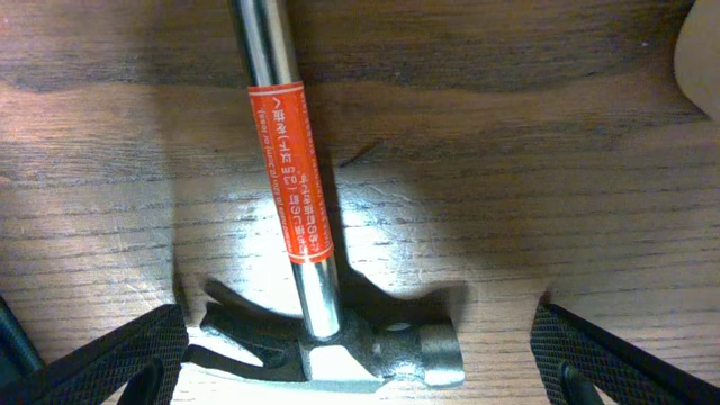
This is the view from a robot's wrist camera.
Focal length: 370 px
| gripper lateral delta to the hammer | Left by 0.3cm |
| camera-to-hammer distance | 8.5cm |
